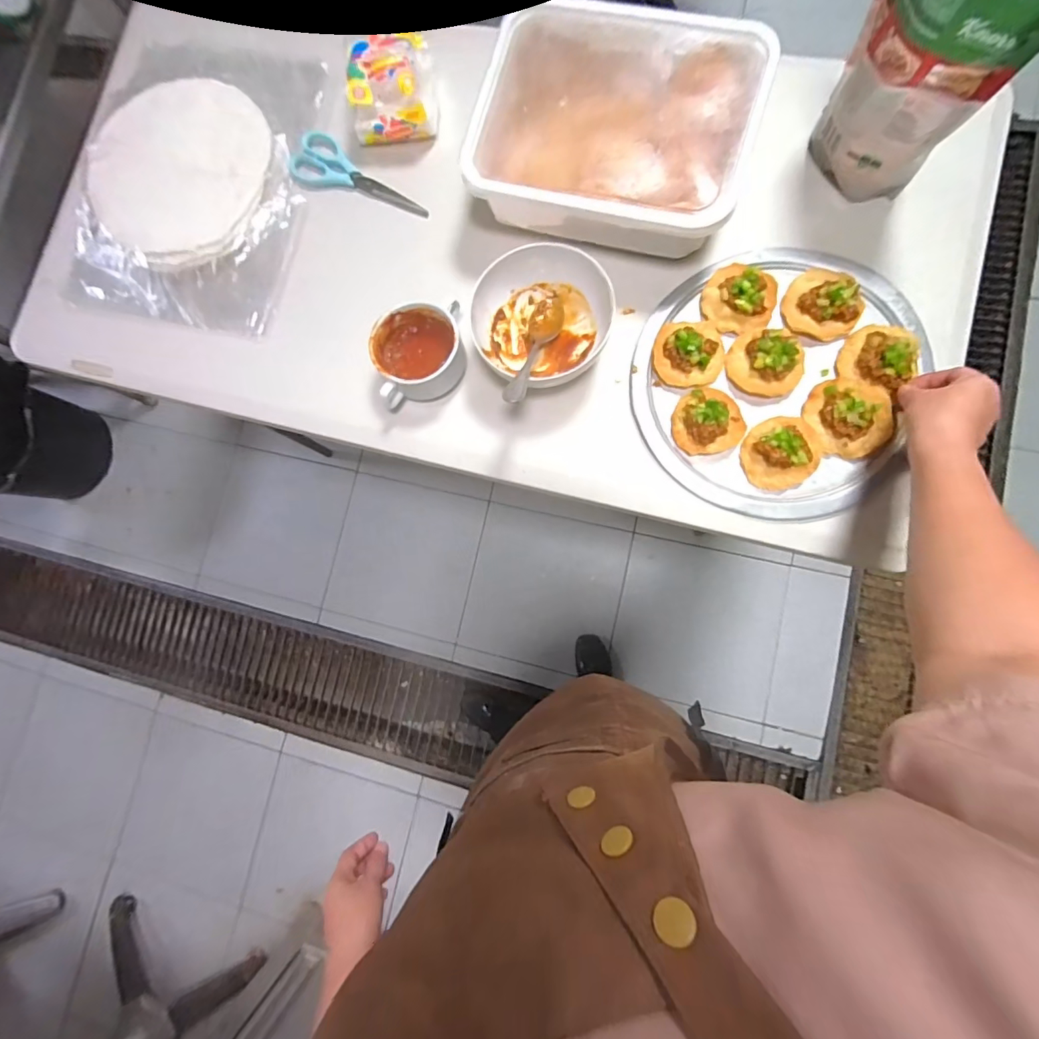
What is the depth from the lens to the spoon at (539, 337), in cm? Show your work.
Edges: (555, 295), (515, 404)
Real size across the line of sight ≈ 12.9 cm
Size in pixels = √((555 - 515)² + (404 - 295)²) = 116 px
Focal length ≈ 470 px
Distance = focal length × real size / size in pixels = 470 × 12.9 / 116 = 52.3 cm
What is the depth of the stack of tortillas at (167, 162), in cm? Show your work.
Edges: (178, 78), (178, 270)
Real size across the line of sight ≈ 26.2 cm
Size in pixels = 270 - 78 = 192 px
Distance = focal length × real size / size in pixels = 470 × 26.2 / 192 = 64.1 cm
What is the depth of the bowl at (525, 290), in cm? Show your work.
Edges: (543, 241), (543, 389)
Real size across the line of sight ≈ 16.8 cm
Size in pixels = 389 - 241 = 148 px
Distance = focal length × real size / size in pixels = 470 × 16.8 / 148 = 53.4 cm
